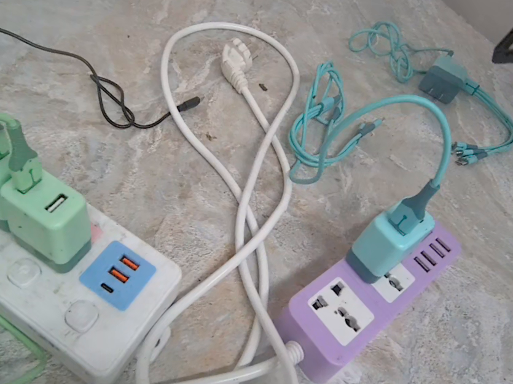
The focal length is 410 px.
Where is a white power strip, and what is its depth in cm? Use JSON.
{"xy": [61, 313], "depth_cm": 22.8}
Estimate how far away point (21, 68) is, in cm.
38.1
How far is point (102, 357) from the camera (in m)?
0.219
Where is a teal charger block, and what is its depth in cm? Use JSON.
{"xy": [380, 249], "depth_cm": 25.9}
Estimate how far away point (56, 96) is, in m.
0.369
